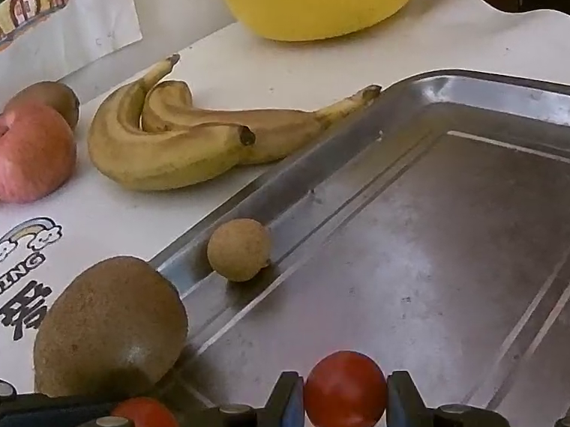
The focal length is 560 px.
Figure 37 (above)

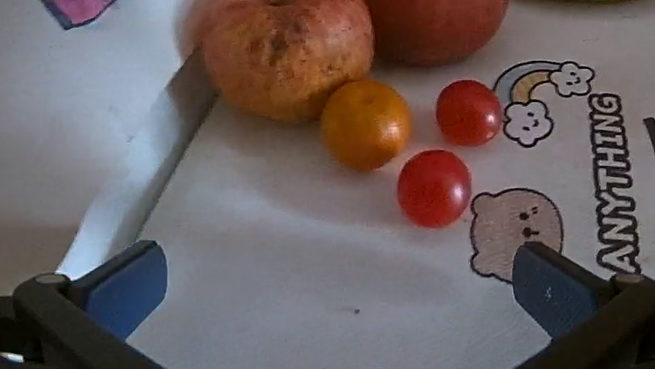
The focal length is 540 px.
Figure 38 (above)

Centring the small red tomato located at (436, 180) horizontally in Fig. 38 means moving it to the left.
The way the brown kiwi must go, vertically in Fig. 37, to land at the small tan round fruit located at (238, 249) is up.
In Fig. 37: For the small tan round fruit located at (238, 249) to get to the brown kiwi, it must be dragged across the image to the left.
